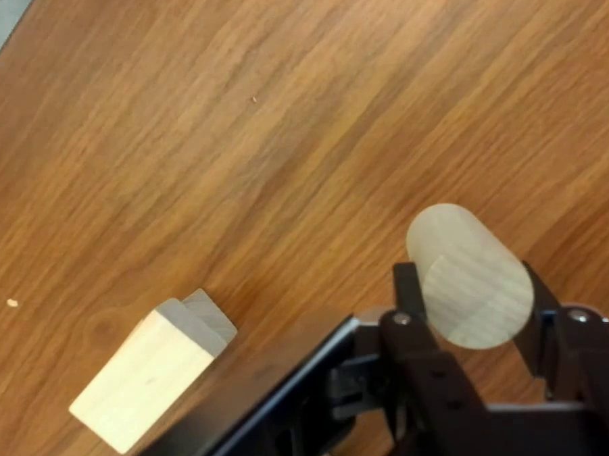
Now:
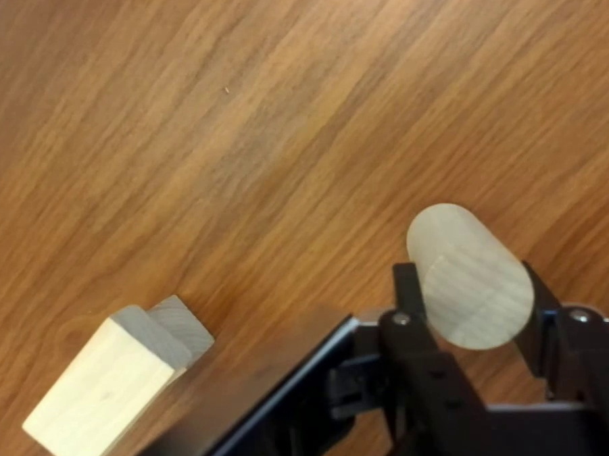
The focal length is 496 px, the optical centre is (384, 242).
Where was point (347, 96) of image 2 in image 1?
[367, 108]
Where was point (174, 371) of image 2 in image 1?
[211, 358]
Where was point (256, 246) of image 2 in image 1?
[279, 243]
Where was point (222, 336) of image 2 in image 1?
[244, 327]
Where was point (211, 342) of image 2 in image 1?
[235, 332]
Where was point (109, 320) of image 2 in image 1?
[154, 311]
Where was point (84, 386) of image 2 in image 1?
[130, 371]
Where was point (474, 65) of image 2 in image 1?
[484, 82]
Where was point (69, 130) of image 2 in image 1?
[103, 134]
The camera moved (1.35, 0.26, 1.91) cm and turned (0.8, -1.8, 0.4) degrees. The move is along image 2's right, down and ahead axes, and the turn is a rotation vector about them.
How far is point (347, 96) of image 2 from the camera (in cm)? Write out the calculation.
Match in image 1: (367, 108)
Lens distortion: small
Without the rotation = (367, 108) rotated by (-0.8, 1.8, -0.4) degrees = (382, 116)
Shift in x = 382 - 347 = 35 px
Pixels from centre = 382 - 384 = -2 px
Depth = (focal length * move right - pixels from centre * move ahead) / shift = (496 * 1.35 - (-2) * 1.91) / 35 = (669.6 - (-3.82)) / 35 = 673.42 / 35 = 19.2 cm
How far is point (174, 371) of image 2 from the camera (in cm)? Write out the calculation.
Match in image 1: (211, 358)
Lens distortion: small
Without the rotation = (211, 358) rotated by (-0.8, 1.8, -0.4) degrees = (229, 365)
Shift in x = 229 - 174 = 55 px
Pixels from centre = 229 - 384 = -155 px
Depth = (focal length * move right - pixels from centre * move ahead) / shift = (496 * 1.35 - (-155) * 1.91) / 55 = (669.6 - (-296.05)) / 55 = 965.65 / 55 = 17.6 cm
